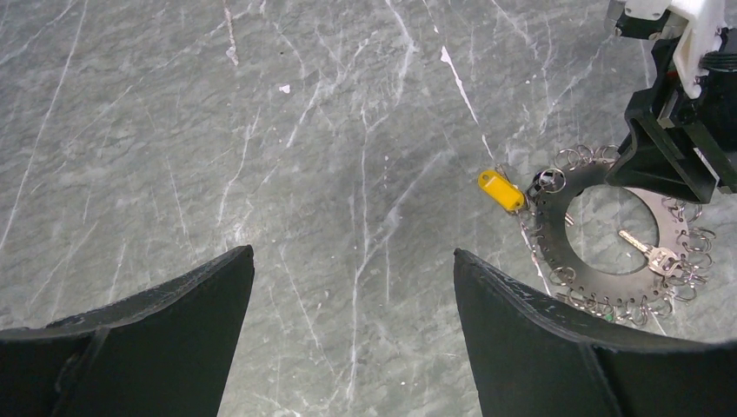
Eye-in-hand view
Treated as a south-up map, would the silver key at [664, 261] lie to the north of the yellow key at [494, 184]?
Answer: yes
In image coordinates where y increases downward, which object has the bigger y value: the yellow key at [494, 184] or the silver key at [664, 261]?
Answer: the silver key
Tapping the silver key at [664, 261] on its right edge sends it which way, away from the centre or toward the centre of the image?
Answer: toward the centre
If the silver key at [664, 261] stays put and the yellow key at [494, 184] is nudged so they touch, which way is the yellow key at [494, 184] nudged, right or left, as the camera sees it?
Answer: right
